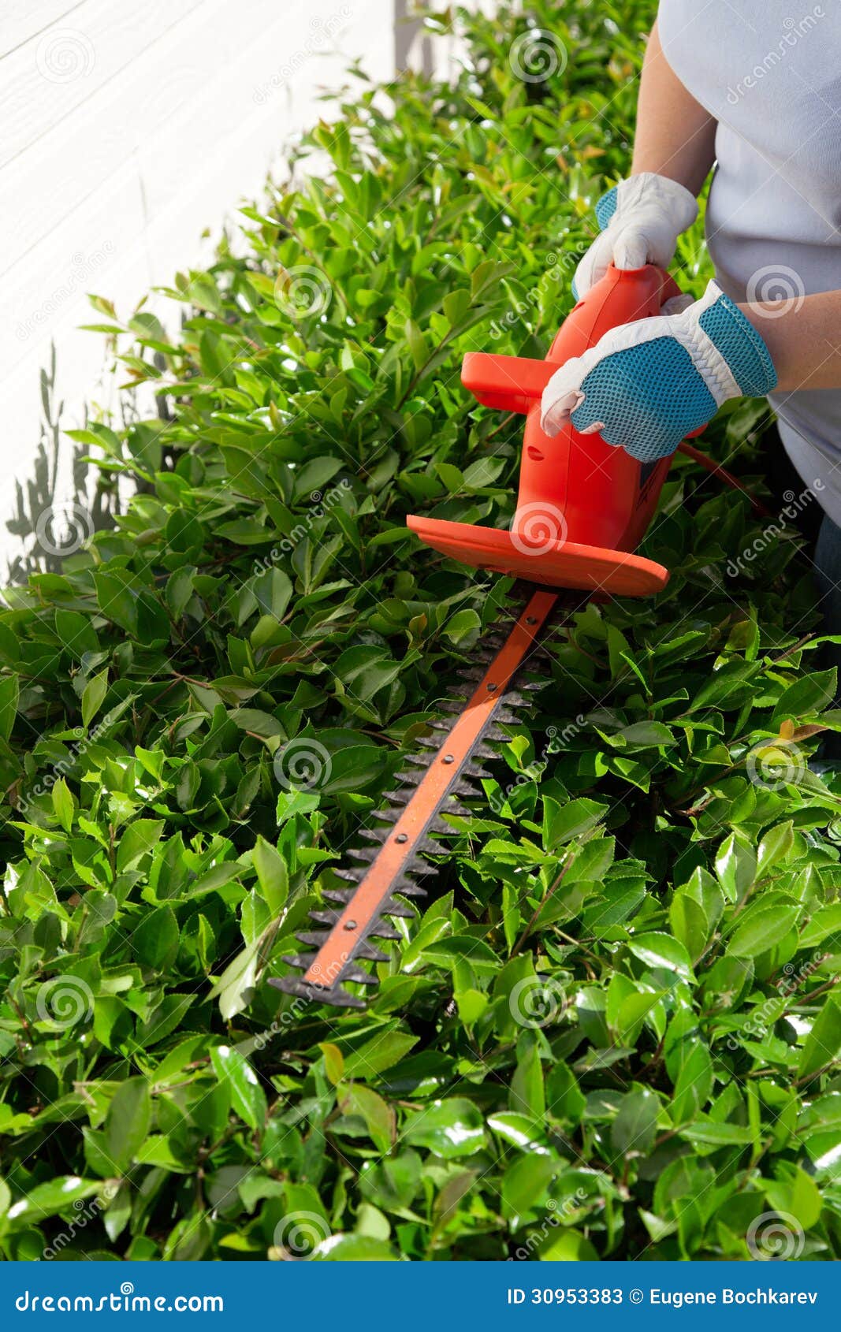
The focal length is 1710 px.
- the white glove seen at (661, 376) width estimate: 0.11 meters
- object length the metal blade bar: 0.38 meters
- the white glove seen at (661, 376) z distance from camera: 1.45 meters
